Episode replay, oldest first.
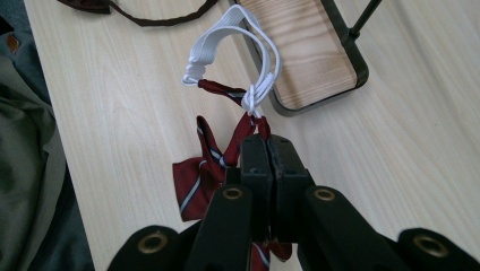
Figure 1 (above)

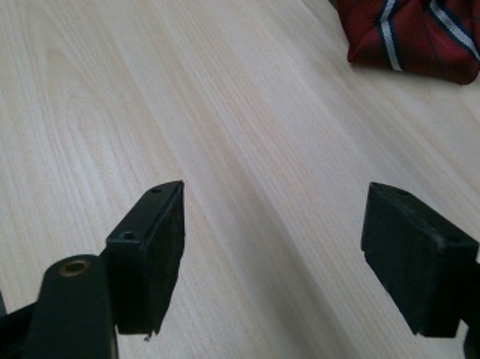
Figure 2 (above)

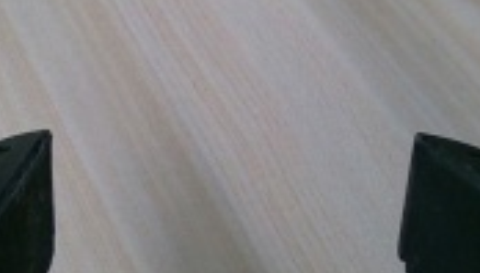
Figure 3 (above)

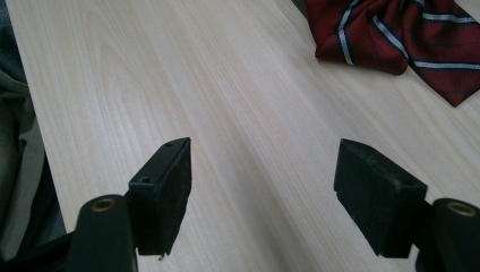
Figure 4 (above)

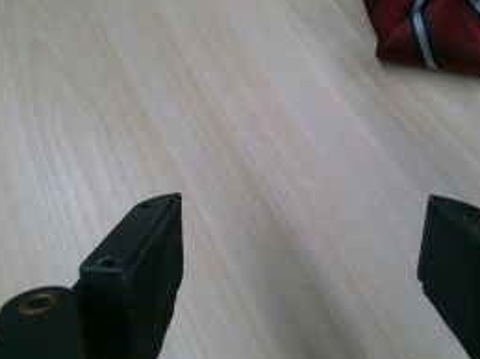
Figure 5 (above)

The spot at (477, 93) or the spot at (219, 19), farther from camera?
The spot at (219, 19).
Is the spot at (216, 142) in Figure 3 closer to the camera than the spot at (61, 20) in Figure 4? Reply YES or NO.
YES.
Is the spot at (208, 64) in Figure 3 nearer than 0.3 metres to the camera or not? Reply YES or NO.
YES.
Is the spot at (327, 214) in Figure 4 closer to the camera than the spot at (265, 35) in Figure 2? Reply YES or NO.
YES.
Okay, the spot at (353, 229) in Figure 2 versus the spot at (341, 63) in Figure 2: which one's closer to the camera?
The spot at (353, 229) in Figure 2.
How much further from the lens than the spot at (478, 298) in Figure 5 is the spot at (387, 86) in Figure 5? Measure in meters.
0.11 metres.
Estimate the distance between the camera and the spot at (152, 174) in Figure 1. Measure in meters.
0.26 metres.
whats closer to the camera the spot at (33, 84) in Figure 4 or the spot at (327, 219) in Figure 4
The spot at (327, 219) in Figure 4.
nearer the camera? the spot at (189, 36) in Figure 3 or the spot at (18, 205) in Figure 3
The spot at (18, 205) in Figure 3.
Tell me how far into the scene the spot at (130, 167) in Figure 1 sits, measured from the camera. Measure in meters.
0.26 metres.
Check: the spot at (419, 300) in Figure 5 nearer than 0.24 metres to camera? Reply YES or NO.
YES.
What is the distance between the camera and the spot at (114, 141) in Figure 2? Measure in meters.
0.18 metres.
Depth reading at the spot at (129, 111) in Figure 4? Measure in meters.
0.19 metres.
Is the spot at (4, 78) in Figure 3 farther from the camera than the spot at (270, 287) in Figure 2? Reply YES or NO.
YES.
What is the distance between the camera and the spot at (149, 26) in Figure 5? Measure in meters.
0.22 metres.
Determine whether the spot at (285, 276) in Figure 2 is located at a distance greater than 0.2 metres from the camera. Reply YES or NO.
NO.
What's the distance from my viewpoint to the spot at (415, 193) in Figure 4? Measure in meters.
0.07 metres.
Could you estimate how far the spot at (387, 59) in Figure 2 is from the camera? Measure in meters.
0.16 metres.
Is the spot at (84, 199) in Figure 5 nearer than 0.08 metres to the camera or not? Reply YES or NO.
NO.
